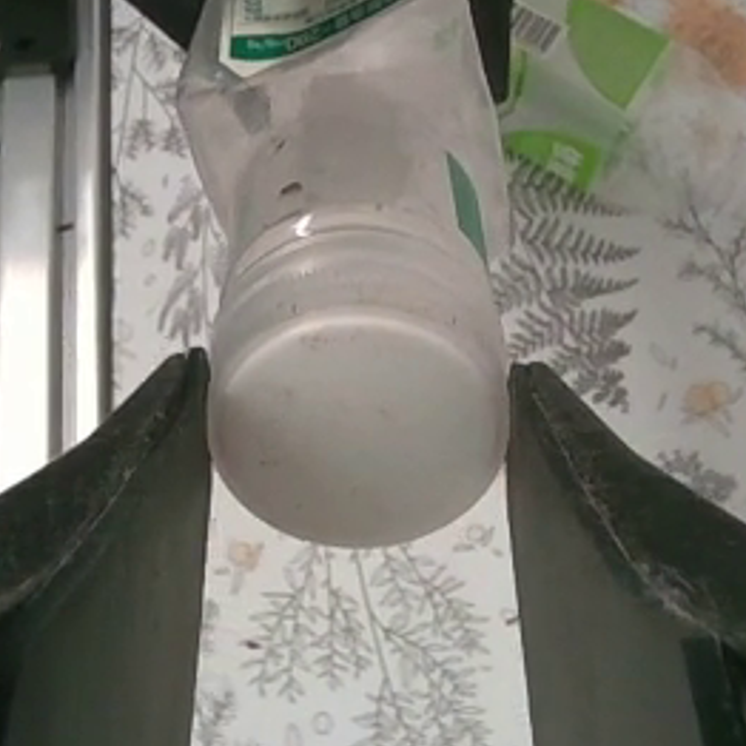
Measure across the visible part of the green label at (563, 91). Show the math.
Actual span ≈ 6.7 cm
Opposite edges: (533, 167), (600, 1)
Span in the image = √((600 - 533)² + (167 - 1)²) = 179 px
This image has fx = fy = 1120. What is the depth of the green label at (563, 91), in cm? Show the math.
Distance from the camera = focal length · actual span / span in the image = 1120 · 6.7 / 179 = 41.9 cm
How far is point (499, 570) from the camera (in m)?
0.08
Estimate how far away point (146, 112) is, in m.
0.46
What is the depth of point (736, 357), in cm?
42.1
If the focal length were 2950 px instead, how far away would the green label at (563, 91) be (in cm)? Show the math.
Distance from the camera = focal length · actual span / span in the image = 2950 · 6.7 / 179 = 110.4 cm
